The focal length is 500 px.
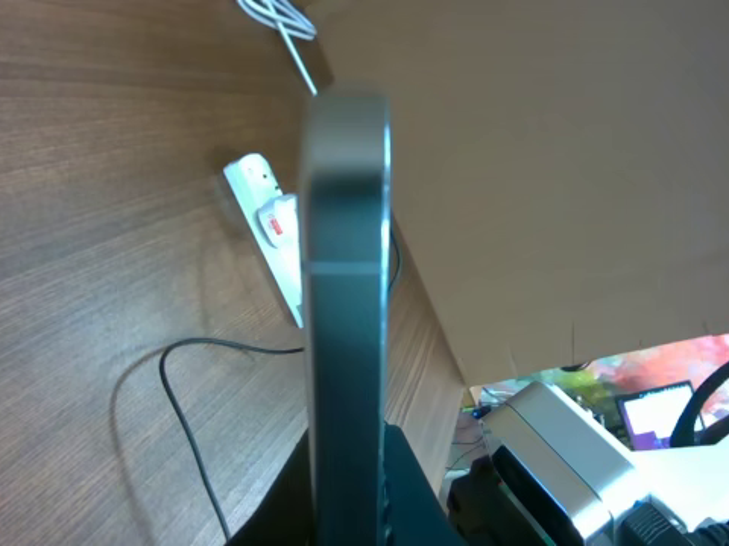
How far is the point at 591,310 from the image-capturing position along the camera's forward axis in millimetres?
889

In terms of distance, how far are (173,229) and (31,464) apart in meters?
0.220

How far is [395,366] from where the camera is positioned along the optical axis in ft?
2.503

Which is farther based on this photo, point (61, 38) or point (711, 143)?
point (711, 143)

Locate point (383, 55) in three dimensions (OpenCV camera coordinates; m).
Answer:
(0.032, -0.367, 0.829)

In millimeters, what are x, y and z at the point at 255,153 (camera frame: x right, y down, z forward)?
(-121, -133, 548)

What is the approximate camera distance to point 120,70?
44.5 centimetres

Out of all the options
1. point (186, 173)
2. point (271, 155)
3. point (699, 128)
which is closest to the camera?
point (186, 173)

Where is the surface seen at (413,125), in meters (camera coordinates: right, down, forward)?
(0.085, -0.257, 0.857)

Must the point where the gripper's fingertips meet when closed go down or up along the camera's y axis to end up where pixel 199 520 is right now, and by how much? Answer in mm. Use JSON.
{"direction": "down", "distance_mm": 161}

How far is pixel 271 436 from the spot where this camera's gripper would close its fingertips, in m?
0.414

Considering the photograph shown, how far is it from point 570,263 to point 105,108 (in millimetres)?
747

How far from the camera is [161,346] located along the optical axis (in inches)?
15.72

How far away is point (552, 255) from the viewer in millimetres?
871

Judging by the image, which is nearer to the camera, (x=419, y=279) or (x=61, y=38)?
(x=61, y=38)

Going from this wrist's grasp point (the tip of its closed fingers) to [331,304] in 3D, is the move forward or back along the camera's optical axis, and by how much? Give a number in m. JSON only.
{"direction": "back", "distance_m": 0.037}

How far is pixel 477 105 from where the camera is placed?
816 millimetres

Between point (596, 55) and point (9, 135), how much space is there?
75.7 centimetres

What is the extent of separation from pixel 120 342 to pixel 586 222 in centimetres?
74.0

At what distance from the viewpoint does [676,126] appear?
745mm

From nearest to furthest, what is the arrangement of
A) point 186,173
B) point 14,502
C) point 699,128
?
point 14,502
point 186,173
point 699,128

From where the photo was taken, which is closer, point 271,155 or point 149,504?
point 149,504

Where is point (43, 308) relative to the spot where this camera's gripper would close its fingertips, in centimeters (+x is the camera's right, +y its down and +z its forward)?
(-21.4, -1.0, 23.2)

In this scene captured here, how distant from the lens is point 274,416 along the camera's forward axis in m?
0.489

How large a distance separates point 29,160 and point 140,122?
12.1 centimetres

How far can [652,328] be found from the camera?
0.870 meters
